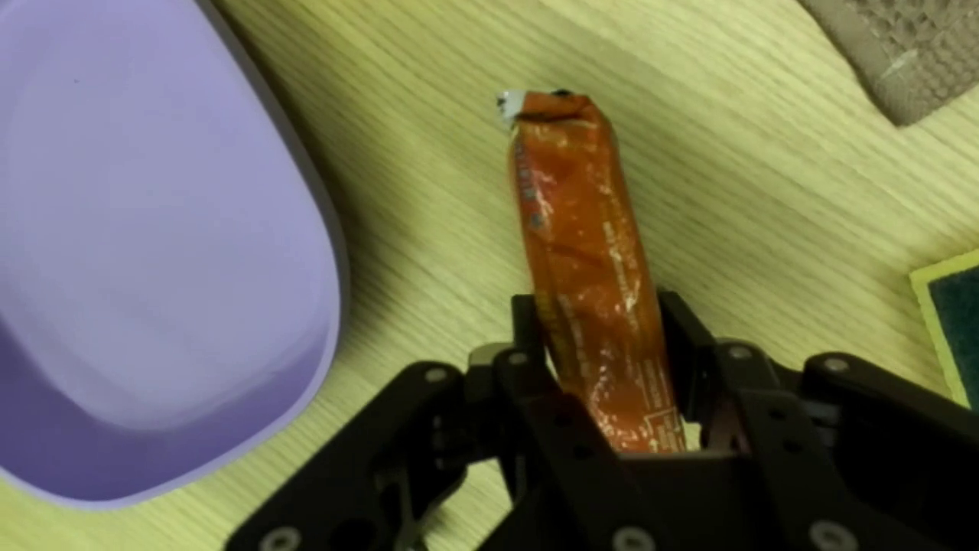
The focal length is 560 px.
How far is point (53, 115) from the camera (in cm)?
19.8
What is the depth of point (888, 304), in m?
0.16
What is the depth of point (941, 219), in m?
0.15
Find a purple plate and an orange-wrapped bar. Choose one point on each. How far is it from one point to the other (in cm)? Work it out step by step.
Purple plate: pixel (154, 192), depth ≈ 19.8 cm
Orange-wrapped bar: pixel (574, 192), depth ≈ 13.9 cm
Difference across the image ≈ 14.1 cm
Depth difference = 19.8 − 13.9 = 5.9 cm
Distance = √(difference across the image² + depth difference²) = √(14.1² + 5.9²) = 15.3 cm
